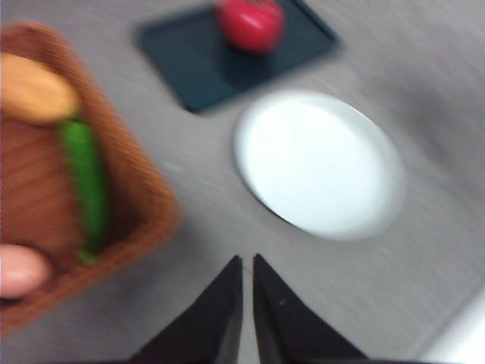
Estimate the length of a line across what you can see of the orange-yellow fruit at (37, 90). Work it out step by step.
True size: about 6.2 cm
Endpoints: (29, 122), (44, 65)
Apparent size = sqrt((44 - 29)^2 + (122 - 65)^2) = 59 px
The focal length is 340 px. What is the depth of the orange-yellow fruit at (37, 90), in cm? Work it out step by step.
Distance = focal length * true size / apparent size = 340 * 6.2 / 59 = 35.7 cm
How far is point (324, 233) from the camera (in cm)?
37.0
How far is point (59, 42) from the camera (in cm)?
37.6
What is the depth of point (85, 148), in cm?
34.8
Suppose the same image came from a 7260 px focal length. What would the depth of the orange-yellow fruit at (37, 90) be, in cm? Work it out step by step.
Distance = focal length * true size / apparent size = 7260 * 6.2 / 59 = 762.9 cm
